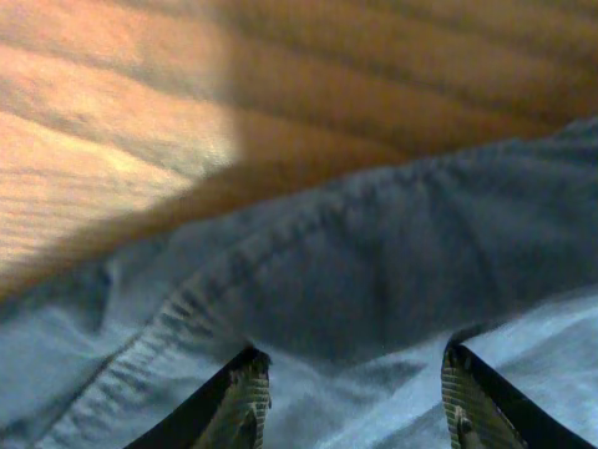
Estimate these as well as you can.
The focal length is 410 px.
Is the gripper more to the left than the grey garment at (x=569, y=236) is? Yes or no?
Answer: Yes
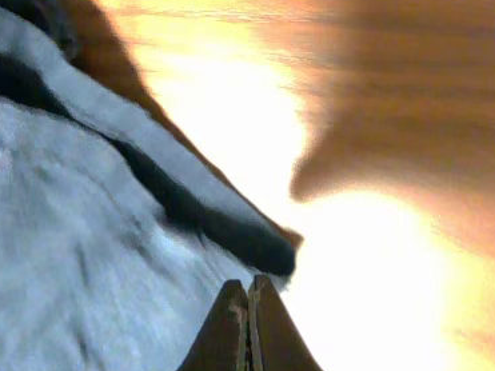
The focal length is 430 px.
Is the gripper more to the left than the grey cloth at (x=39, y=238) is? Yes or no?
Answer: No
